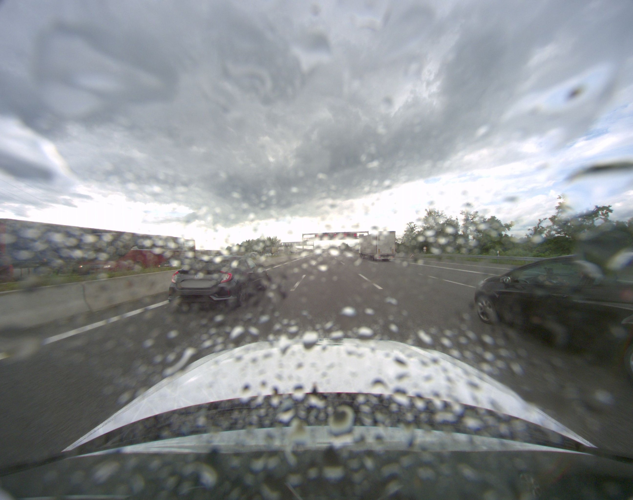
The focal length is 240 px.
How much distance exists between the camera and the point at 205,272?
4.62 metres

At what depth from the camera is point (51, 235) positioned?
56.2 ft

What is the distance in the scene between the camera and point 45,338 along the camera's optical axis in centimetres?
436

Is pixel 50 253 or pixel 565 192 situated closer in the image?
pixel 50 253

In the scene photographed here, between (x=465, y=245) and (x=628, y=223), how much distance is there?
2761 inches

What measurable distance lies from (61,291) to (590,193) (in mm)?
41147

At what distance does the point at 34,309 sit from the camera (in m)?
5.05

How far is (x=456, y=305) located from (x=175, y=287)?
667cm

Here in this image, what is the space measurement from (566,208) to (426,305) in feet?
102

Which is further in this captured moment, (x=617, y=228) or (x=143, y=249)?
(x=617, y=228)

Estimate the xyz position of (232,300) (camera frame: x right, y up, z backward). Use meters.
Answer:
(-2.31, -1.35, -6.20)

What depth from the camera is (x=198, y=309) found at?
14.4 ft

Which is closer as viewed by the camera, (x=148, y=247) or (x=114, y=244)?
(x=114, y=244)

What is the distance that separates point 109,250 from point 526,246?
162 feet

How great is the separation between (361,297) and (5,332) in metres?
7.97

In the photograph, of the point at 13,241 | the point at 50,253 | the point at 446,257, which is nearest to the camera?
the point at 13,241

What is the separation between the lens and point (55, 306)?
5439mm

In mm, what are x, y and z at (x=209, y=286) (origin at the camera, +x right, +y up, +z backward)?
(-2119, -707, -4505)

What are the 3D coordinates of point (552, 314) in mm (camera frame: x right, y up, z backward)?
(3282, -918, -3363)

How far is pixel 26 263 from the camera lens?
33.5 feet

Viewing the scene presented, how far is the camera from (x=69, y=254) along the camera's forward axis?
1827 centimetres

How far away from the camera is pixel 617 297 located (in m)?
2.69

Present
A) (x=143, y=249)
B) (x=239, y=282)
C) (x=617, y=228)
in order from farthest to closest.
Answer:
(x=617, y=228), (x=143, y=249), (x=239, y=282)
